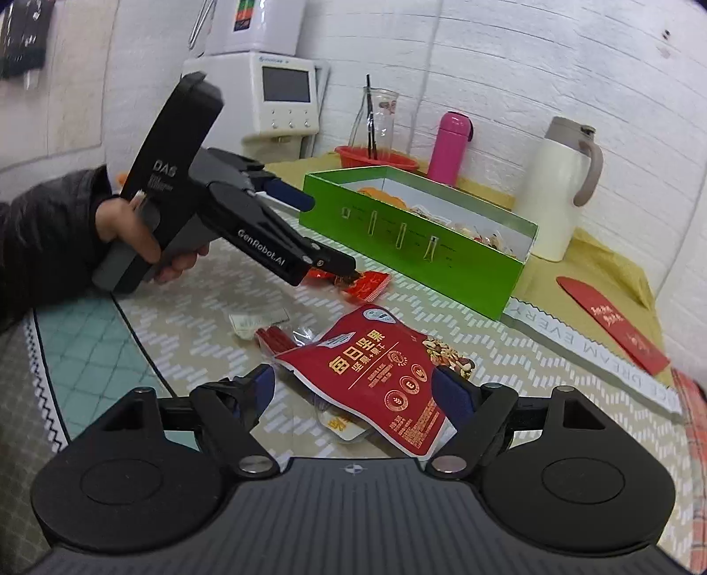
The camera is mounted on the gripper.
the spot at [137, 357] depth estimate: 194 mm
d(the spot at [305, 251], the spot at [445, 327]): 153 mm
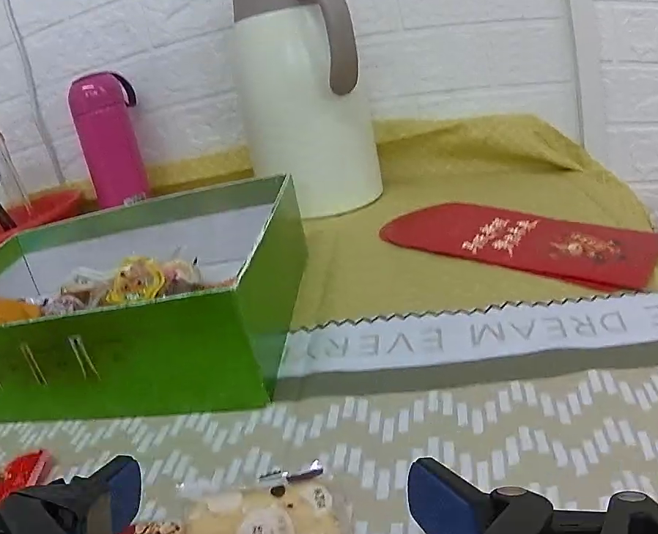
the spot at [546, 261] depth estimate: 366 mm
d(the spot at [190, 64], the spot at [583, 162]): 475 mm
